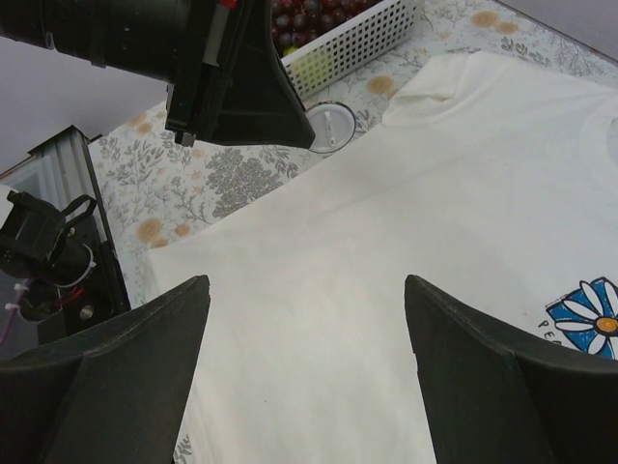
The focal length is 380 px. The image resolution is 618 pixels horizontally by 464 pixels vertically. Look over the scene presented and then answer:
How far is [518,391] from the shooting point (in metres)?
0.069

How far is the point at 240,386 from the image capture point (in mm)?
404

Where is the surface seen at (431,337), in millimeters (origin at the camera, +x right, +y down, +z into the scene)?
(38, 31, 117)

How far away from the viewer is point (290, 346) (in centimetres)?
41.1

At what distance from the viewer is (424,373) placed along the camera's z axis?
12.4cm

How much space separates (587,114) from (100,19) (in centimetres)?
52.6

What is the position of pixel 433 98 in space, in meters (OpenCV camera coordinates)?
(0.164, -0.183, 0.499)

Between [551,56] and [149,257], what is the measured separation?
2.014 ft

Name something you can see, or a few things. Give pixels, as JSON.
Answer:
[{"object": "brooch", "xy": [328, 128]}]

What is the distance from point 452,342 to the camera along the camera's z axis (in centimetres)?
10.0

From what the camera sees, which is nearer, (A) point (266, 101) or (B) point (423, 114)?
(A) point (266, 101)

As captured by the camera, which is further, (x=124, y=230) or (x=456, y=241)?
(x=124, y=230)

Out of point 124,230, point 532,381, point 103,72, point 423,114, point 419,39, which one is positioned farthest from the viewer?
point 103,72

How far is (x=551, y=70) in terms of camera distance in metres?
0.509

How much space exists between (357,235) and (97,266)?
362mm

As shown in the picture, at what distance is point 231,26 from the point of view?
18.0 centimetres

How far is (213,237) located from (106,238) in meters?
0.177

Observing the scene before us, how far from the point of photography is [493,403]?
78 millimetres
